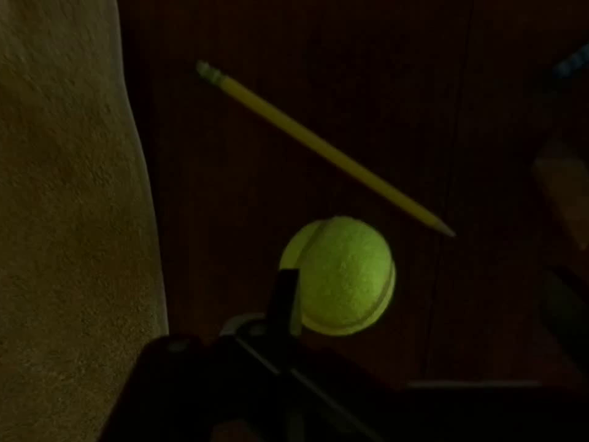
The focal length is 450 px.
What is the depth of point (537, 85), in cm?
24.8
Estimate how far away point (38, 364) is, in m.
0.297
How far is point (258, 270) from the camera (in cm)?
28.9
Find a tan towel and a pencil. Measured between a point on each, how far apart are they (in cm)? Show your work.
Tan towel: pixel (48, 245), depth: about 26.7 cm
Pencil: pixel (324, 150), depth: about 25.5 cm
Difference in the image plane: about 17.2 cm
Depth difference = 26.7 - 25.5 = 1.2 cm
Straight-line distance = sqrt(difference in the image plane^2 + depth difference^2) = sqrt(17.2^2 + 1.2^2) = 17.2 cm
